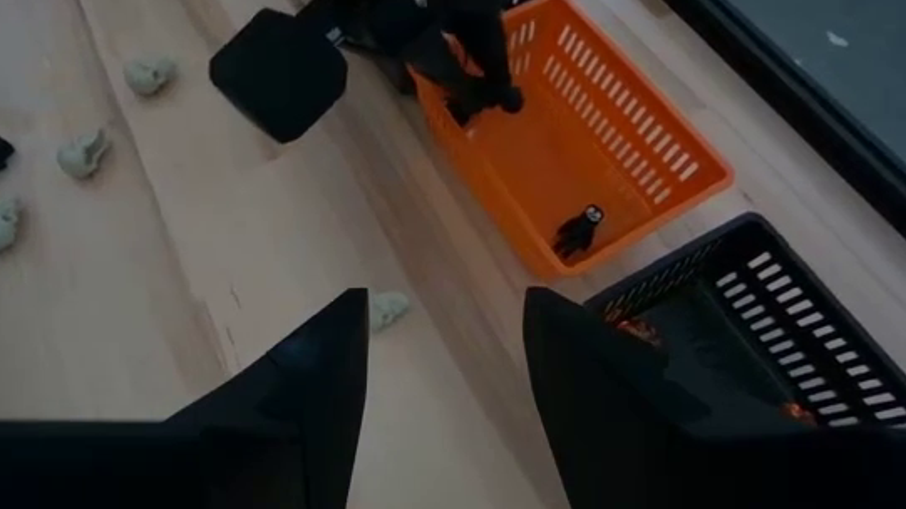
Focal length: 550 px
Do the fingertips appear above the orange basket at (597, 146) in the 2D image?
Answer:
no
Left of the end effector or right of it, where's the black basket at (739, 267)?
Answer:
right
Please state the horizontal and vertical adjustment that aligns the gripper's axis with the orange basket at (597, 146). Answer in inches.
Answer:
right: 4.8, down: 0.9
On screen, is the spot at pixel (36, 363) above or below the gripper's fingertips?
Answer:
below
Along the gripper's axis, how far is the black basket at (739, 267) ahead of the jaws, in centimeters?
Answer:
16.3
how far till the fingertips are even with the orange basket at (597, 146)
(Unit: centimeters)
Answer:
24.8
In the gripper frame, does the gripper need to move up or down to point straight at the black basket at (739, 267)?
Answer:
down
